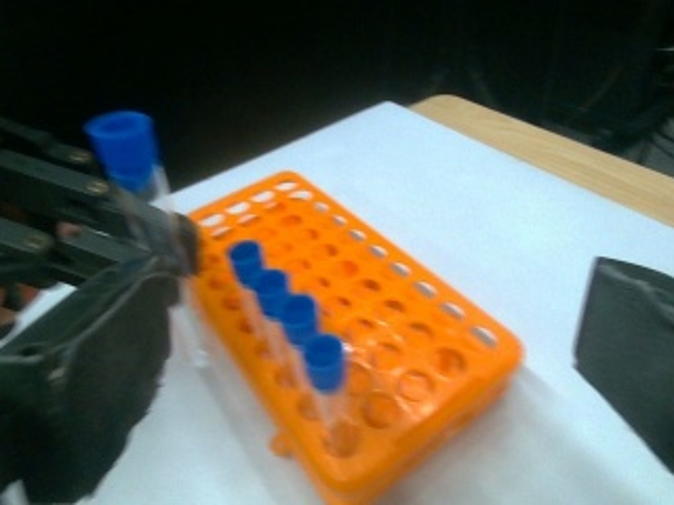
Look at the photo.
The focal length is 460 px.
Mirror this picture across its vertical midline: is the blue cap at (121, 131) now left or right of centre? Answer: right
To bring the blue cap at (121, 131) to the middle of the view, should the image content be dragged right or left? Answer: right
If y coordinates were measured upward from the bottom edge of the photo, which of the blue cap at (121, 131) or the blue-capped test tube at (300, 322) would have the smaller y? Answer: the blue-capped test tube
